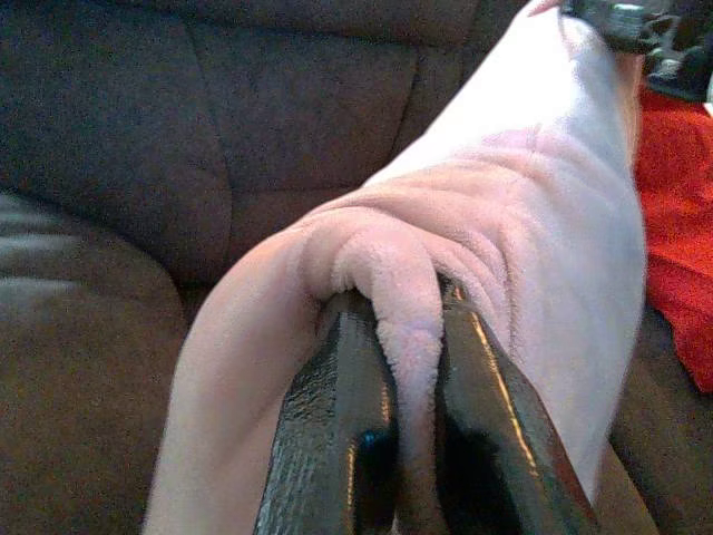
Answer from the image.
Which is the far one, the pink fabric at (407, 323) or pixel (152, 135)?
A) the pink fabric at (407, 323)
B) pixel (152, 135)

B

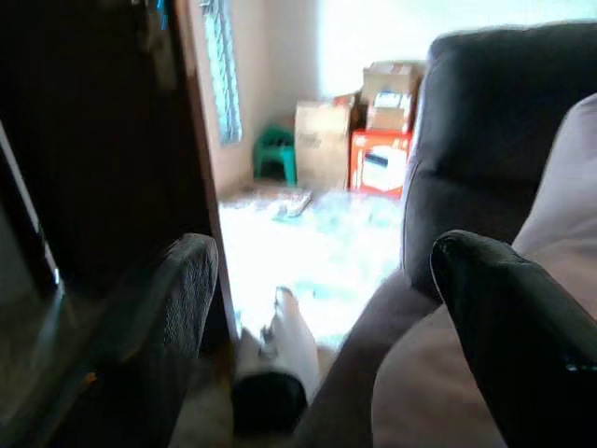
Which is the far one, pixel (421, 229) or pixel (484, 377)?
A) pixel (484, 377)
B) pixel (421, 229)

B

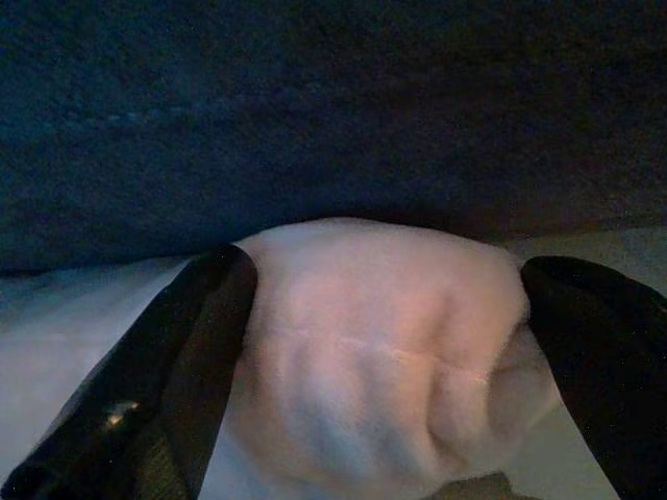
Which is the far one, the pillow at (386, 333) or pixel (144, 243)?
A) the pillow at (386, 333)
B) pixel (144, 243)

B

